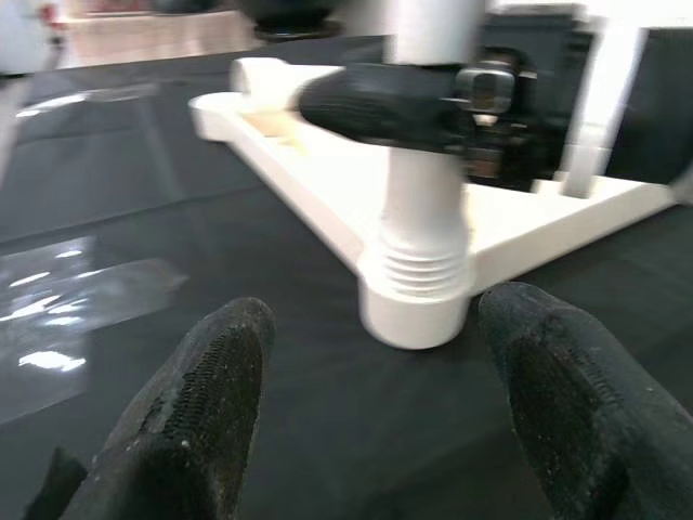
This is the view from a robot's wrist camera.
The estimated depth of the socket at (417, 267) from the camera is 215 mm.
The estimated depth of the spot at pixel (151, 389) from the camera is 68 mm.
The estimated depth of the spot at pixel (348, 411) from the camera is 219 mm.
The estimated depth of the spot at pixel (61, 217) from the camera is 370 mm.
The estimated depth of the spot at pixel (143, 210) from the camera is 377 mm.
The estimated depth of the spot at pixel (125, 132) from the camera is 527 mm.
